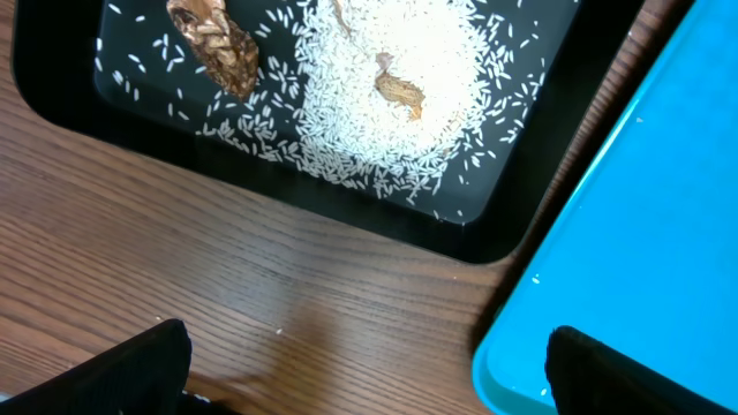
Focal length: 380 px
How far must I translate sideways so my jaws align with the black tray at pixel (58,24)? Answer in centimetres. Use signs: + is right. -15.4
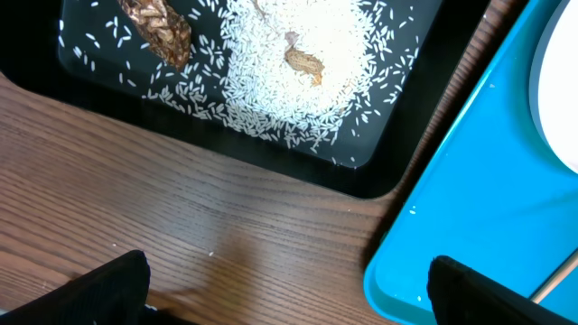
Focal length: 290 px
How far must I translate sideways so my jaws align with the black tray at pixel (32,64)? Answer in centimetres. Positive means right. -16.7
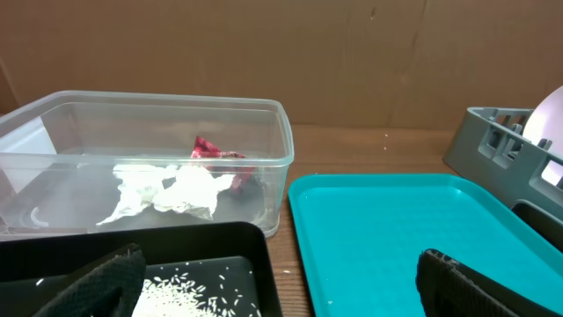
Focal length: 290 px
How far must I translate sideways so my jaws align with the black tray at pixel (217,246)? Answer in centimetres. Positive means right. -6.5
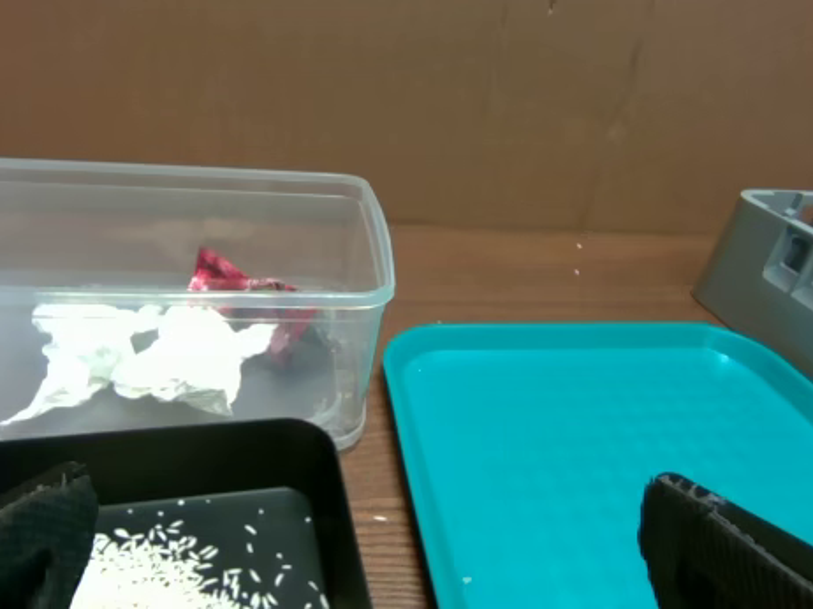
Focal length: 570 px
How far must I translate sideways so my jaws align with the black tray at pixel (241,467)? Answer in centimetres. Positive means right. -6.5
